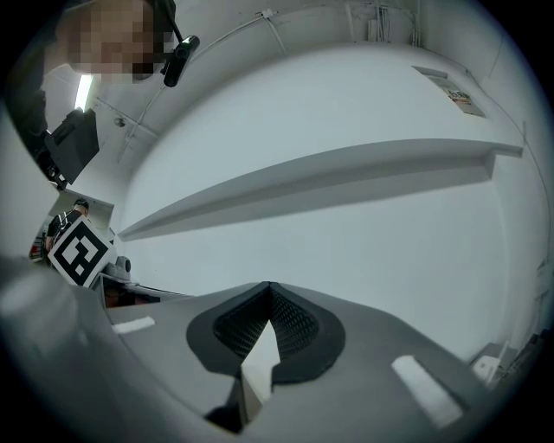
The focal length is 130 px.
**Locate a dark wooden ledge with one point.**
not in frame

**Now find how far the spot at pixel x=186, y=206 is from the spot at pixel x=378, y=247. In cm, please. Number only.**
113

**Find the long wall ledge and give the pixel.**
x=329, y=178

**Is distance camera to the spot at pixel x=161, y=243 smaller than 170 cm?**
yes

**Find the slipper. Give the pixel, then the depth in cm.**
no slipper in this image

